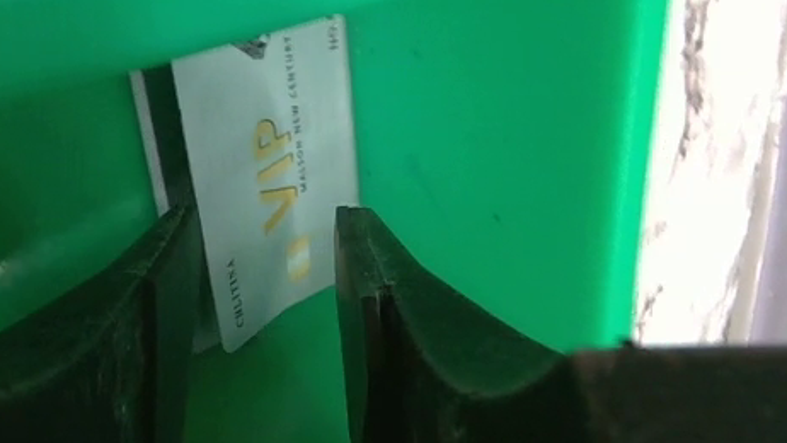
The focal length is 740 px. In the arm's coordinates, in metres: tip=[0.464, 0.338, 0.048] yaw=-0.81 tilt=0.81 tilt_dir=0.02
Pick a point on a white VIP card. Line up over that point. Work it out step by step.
White VIP card: pixel (264, 183)
Going straight down, the gripper lands at: (216, 185)
Error right in the image ≈ 0.013 m
Error up in the image ≈ -0.003 m
Image right, in the arm's axes = (cos(yaw), sin(yaw)) = (cos(-0.81), sin(-0.81)) = (0.689, -0.724)
Image up, in the arm's axes = (-sin(yaw), cos(yaw)) = (0.724, 0.689)
Move = error right × image right + error up × image up = 0.013 × (0.689, -0.724) + (-0.003) × (0.724, 0.689) = (0.007, -0.011) m
Target = tip + move = (0.464, 0.338) + (0.007, -0.011) = (0.471, 0.327) m
Length of the move = √(0.007² + (-0.011)²) = 0.013 m
Lined up before the move (within 0.02 m)? 0.013 < 0.02, so yes
